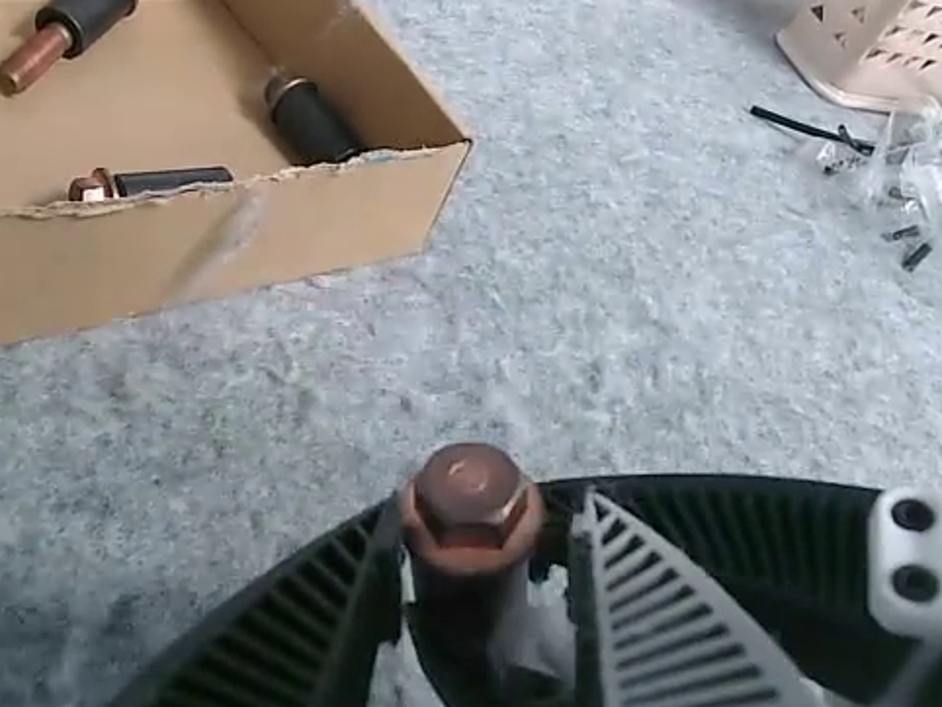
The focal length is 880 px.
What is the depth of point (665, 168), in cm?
40.8
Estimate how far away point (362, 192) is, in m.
0.26
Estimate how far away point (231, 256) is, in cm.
24.8
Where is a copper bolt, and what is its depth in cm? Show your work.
Position in the image: (49, 45)
Endpoints: (1, 88), (66, 29)
Apparent size = √((66 - 1)² + (88 - 29)²) = 88 px
Physical size ≈ 3.0 cm
Distance from the camera = focal length × physical size / apparent size = 880 × 3.0 / 88 = 30.0 cm
